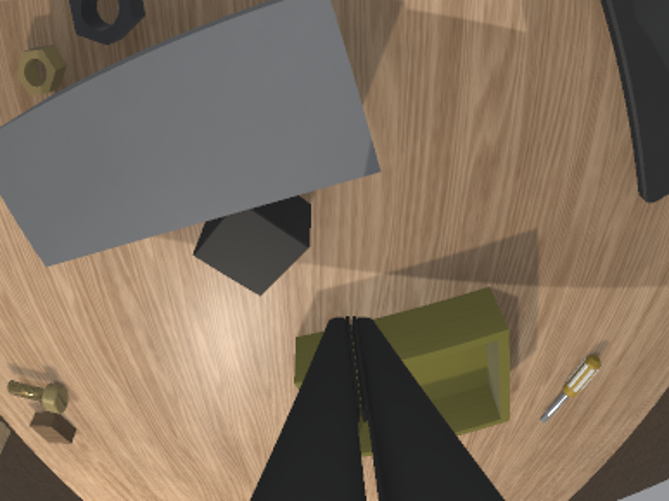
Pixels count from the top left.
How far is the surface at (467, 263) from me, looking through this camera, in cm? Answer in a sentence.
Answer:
The distance from the camera to the surface at (467, 263) comes out to 22 centimetres.
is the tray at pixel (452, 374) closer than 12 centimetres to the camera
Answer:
no
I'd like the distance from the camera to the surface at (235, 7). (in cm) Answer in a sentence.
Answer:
The surface at (235, 7) has a depth from the camera of 14 centimetres.
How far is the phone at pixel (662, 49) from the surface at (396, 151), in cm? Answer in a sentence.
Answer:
From the phone at pixel (662, 49) to the surface at (396, 151) it is 14 centimetres.
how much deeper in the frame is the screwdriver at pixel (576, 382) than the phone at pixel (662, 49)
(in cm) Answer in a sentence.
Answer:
Behind the phone at pixel (662, 49), at a greater camera distance, sits the screwdriver at pixel (576, 382), by 14 centimetres.
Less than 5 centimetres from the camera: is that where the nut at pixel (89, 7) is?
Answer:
no
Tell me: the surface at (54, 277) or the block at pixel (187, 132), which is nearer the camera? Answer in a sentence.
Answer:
Of the block at pixel (187, 132) and the surface at (54, 277), the one nearer the lens is the block at pixel (187, 132).
